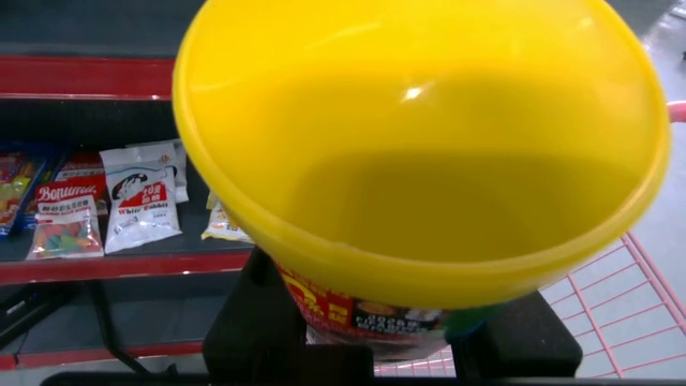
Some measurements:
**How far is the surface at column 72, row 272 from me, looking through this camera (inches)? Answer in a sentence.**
The surface at column 72, row 272 is at a depth of 25.0 in.

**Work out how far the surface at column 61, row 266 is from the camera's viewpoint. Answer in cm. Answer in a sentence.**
The surface at column 61, row 266 appears at a camera distance of 62.7 cm.

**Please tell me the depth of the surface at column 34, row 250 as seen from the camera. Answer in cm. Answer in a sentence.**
In camera coordinates, the surface at column 34, row 250 has a depth of 61.9 cm.

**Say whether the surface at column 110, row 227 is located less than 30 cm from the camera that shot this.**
No

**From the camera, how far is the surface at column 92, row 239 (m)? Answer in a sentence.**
The camera is separated from the surface at column 92, row 239 by 0.634 m.

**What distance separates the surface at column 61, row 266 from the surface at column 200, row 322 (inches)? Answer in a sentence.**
In the real scene, the surface at column 61, row 266 and the surface at column 200, row 322 are separated by 15.7 in, point to point.

